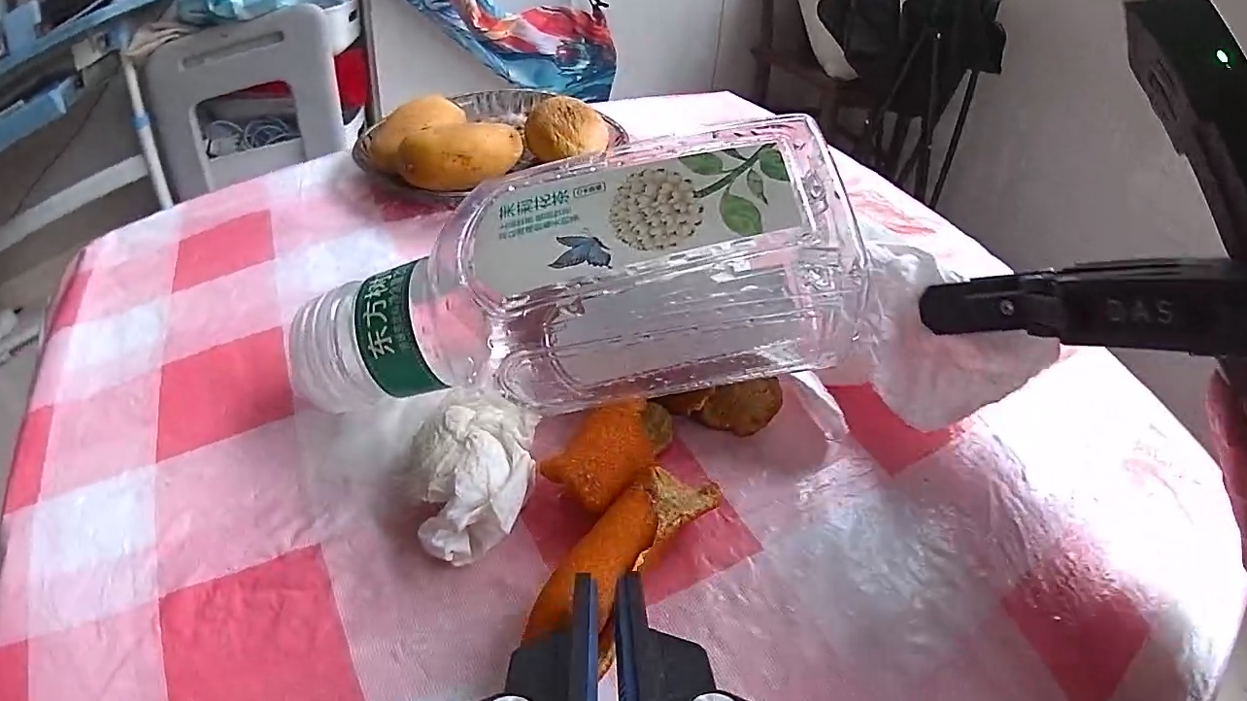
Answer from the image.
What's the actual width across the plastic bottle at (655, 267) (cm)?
6.4 cm wide.
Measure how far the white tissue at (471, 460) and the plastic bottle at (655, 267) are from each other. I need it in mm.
That's roughly 67 mm.
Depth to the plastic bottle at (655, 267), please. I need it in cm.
12.2 cm, roughly.
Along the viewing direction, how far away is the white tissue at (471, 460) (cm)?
Estimated at 15.0 cm.
